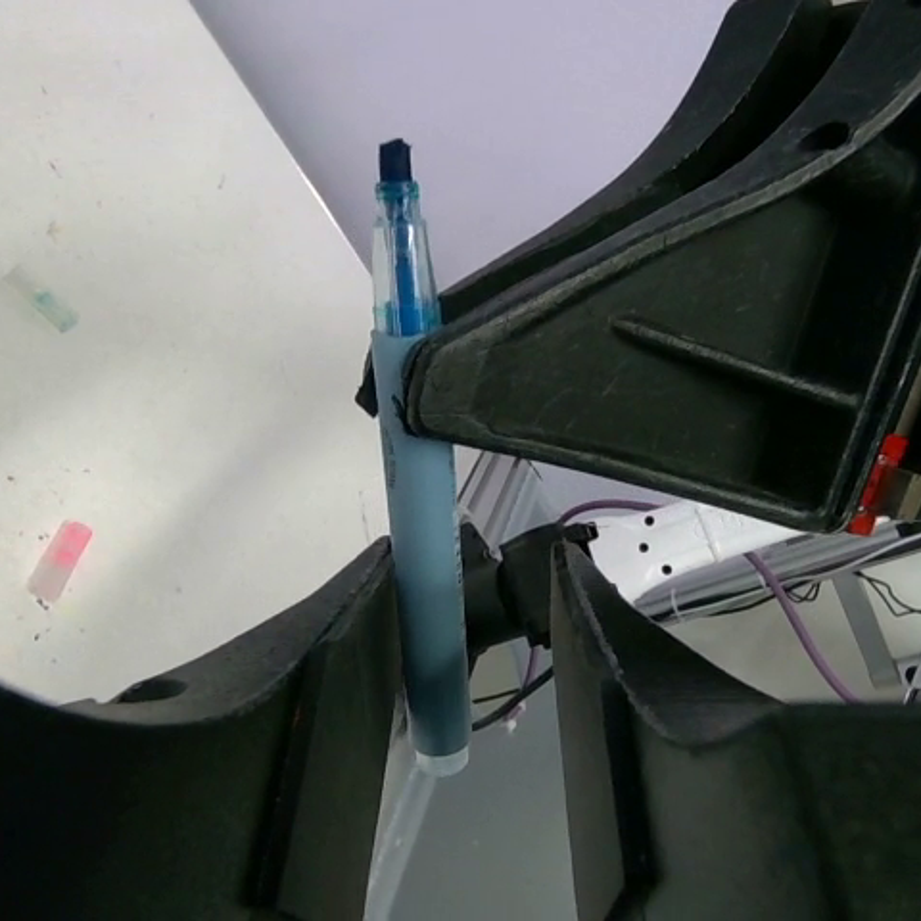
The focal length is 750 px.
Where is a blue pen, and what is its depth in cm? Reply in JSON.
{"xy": [419, 465], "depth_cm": 11.3}
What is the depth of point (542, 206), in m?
0.726
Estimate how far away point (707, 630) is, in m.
1.042
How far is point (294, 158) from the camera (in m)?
0.700
